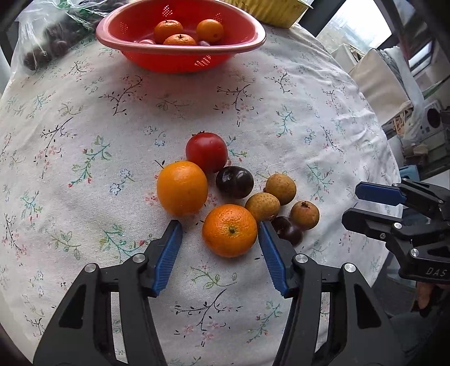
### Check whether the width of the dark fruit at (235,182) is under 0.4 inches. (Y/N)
N

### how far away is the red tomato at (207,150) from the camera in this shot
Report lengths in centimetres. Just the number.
12.1

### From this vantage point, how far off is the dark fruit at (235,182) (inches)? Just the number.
4.8

